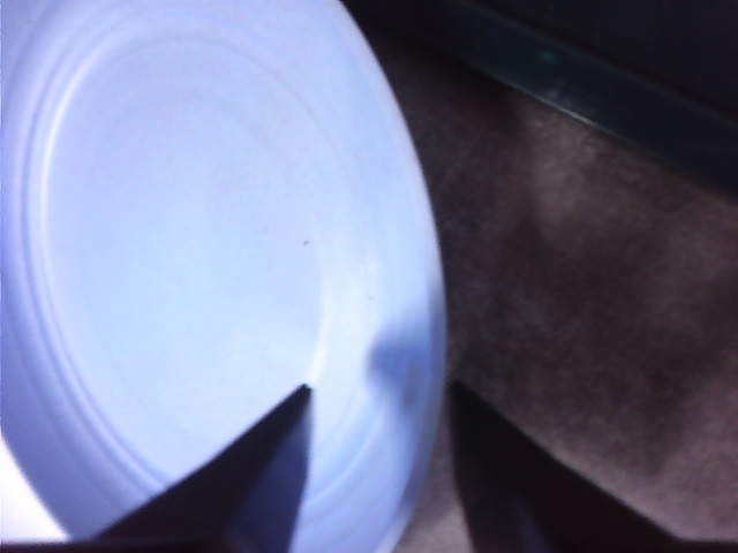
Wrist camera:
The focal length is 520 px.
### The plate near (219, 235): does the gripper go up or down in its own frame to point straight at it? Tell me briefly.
It's up in the gripper's frame.

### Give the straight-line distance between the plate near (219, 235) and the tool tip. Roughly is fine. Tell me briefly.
Distance is 7 cm.

